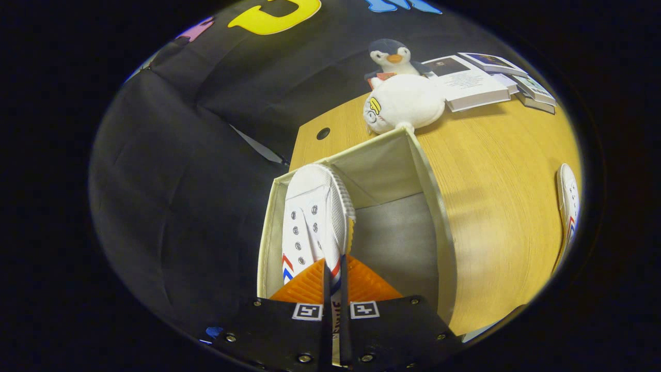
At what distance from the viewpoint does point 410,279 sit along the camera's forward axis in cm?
23.1

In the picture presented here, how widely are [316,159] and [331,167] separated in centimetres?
33.3

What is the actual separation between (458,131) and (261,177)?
845 millimetres

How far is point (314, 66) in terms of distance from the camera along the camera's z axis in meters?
0.467

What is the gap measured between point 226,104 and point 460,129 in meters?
0.913

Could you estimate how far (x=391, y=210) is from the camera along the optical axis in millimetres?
299

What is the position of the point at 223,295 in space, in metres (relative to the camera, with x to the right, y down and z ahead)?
(-0.459, 0.481, 0.446)

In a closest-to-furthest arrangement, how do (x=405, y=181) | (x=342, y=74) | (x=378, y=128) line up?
1. (x=405, y=181)
2. (x=378, y=128)
3. (x=342, y=74)

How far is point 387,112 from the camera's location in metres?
0.296

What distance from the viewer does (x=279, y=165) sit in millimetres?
938

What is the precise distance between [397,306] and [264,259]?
0.551 ft

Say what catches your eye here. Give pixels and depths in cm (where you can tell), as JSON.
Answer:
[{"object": "white shoe", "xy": [310, 217], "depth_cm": 15.1}, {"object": "penguin", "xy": [391, 55]}, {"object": "open box", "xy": [438, 227]}, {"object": "table", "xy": [496, 171]}, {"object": "white plush", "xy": [406, 103], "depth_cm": 26.6}]

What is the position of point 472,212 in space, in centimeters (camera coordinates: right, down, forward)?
(22.9, 3.8, 21.4)

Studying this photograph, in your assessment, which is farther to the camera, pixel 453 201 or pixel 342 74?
pixel 342 74

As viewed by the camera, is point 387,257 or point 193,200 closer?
point 387,257

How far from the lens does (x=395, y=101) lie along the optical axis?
276 millimetres

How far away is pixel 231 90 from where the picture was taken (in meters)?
0.513

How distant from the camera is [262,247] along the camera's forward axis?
0.185 m
